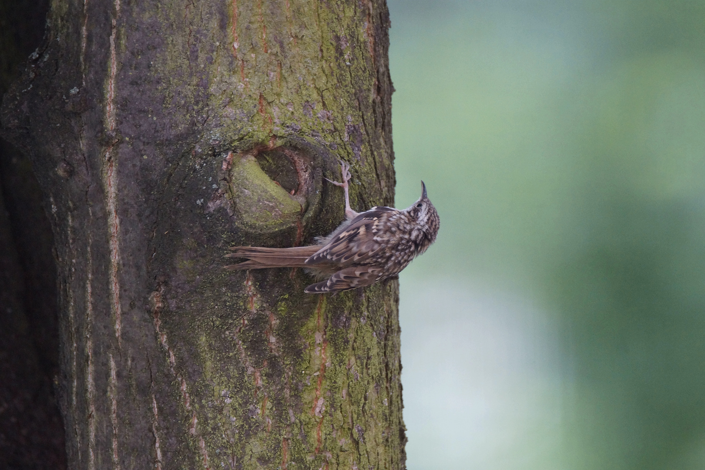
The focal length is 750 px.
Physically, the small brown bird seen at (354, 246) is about 12.0 centimetres in length.
